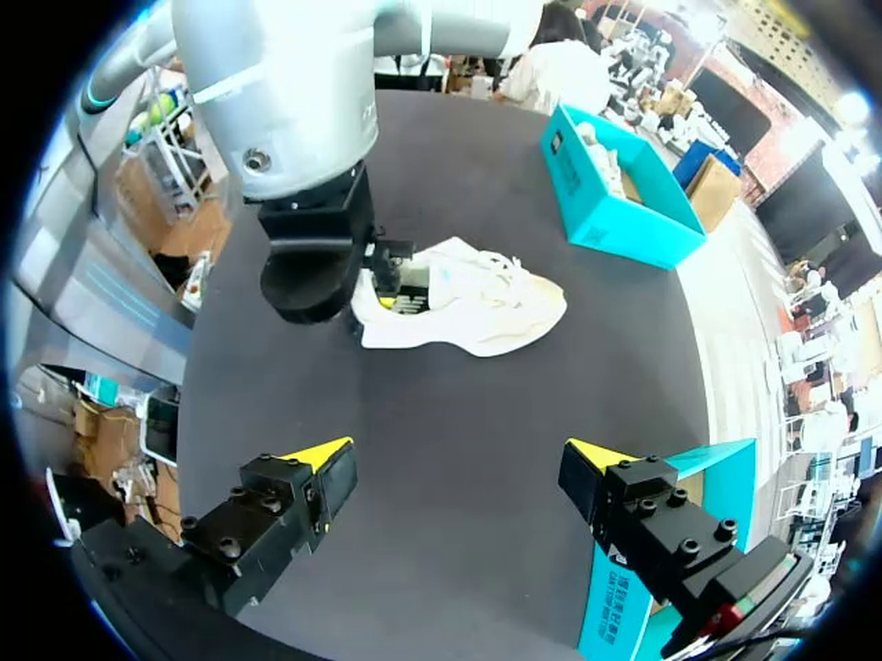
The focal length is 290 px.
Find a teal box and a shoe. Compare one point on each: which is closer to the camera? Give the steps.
Teal box: pixel (656, 233), depth ≈ 43.5 cm
Shoe: pixel (473, 299), depth ≈ 30.9 cm
Depths: 30.9 < 43.5
Closer: shoe
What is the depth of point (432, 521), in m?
0.311
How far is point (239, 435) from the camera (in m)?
0.295
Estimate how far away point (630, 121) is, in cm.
275.5
